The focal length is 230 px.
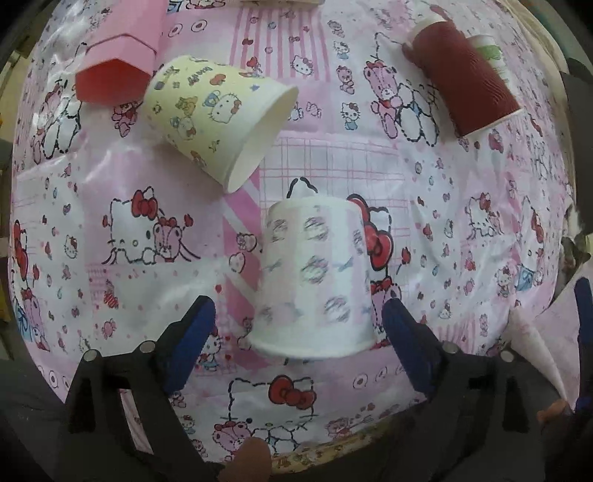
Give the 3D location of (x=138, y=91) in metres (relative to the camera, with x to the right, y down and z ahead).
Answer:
(-0.119, -0.109, 0.113)

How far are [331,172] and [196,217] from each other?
10.0 cm

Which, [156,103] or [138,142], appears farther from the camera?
[138,142]

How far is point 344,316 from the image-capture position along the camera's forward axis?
0.320 feet

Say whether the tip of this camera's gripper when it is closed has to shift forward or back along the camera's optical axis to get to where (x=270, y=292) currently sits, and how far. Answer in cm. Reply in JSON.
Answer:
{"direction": "back", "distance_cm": 2.4}

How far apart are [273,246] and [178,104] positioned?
8.7 cm

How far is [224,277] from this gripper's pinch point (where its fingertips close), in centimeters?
5.0

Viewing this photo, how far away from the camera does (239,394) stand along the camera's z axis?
146 millimetres

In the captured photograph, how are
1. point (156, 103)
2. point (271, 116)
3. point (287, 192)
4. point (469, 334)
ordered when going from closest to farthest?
point (156, 103) < point (271, 116) < point (287, 192) < point (469, 334)

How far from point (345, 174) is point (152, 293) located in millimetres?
164

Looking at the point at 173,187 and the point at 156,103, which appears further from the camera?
the point at 173,187

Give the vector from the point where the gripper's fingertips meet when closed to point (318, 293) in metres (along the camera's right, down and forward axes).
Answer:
(0.010, -0.010, -0.031)

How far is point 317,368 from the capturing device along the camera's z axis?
15.9cm

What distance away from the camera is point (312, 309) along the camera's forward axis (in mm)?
97

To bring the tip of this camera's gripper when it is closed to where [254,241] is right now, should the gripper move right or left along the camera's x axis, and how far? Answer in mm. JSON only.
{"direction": "left", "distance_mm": 28}

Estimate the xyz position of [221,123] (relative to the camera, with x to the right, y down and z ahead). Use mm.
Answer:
(-33, -50, 86)

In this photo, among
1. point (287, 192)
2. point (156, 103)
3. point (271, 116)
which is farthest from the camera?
point (287, 192)

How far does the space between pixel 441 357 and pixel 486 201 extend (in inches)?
9.05

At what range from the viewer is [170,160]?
135mm

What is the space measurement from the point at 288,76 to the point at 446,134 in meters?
0.166

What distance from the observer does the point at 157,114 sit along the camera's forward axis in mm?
89

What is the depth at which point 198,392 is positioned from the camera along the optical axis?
5.30 inches

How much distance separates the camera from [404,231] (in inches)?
6.75

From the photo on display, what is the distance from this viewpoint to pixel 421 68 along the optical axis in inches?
6.74

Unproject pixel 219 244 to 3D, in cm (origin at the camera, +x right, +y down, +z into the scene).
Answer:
(-5.2, 0.4, 14.5)

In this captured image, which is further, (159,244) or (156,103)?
(159,244)

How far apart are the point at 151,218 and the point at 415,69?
28.4 cm
